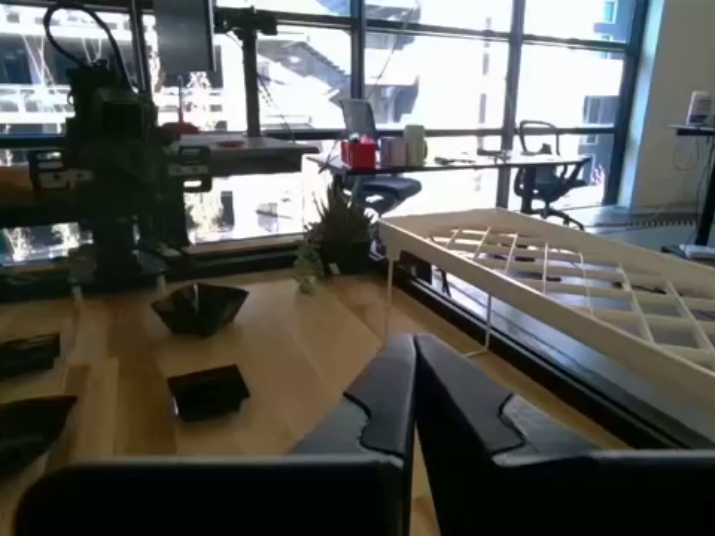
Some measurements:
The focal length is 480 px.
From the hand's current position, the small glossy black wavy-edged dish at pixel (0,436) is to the left.
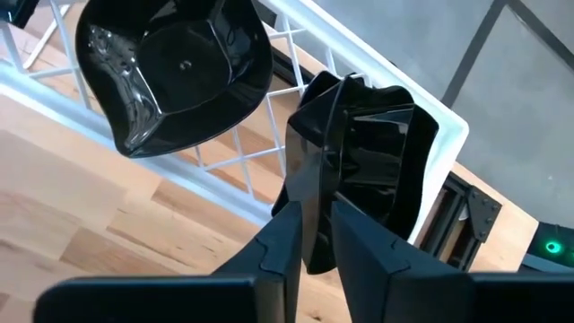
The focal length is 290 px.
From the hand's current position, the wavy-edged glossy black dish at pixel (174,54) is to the left.
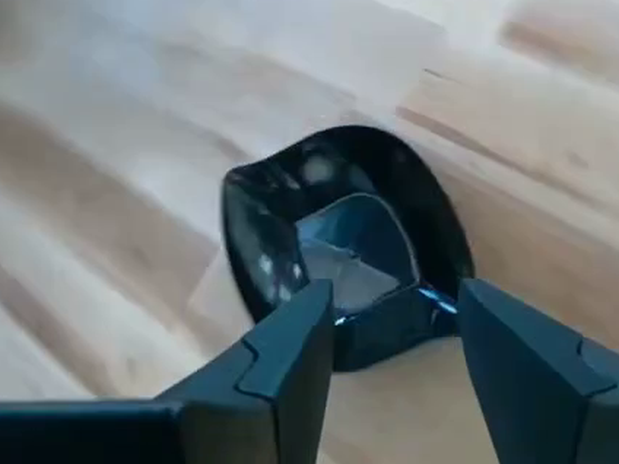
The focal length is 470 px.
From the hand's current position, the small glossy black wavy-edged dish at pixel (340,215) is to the left.
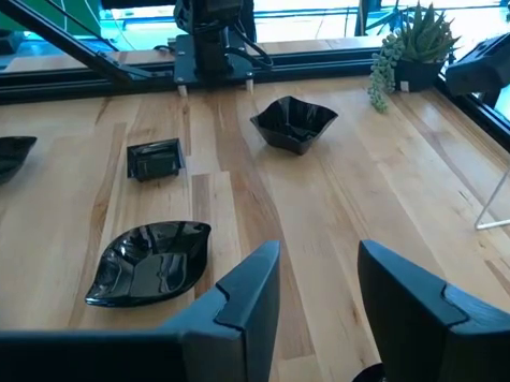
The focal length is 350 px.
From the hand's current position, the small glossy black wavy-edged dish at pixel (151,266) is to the left.
